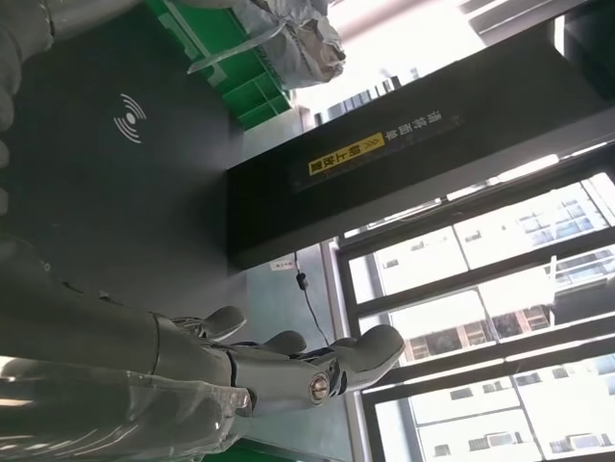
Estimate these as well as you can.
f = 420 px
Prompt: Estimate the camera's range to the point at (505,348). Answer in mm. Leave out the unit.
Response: 2635

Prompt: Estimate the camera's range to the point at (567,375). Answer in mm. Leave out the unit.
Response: 2447

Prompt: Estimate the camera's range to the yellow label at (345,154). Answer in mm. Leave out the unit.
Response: 476

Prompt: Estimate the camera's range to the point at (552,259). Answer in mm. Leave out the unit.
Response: 2695

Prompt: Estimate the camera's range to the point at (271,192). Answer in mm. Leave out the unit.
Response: 502

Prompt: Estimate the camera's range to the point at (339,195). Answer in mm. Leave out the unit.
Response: 451

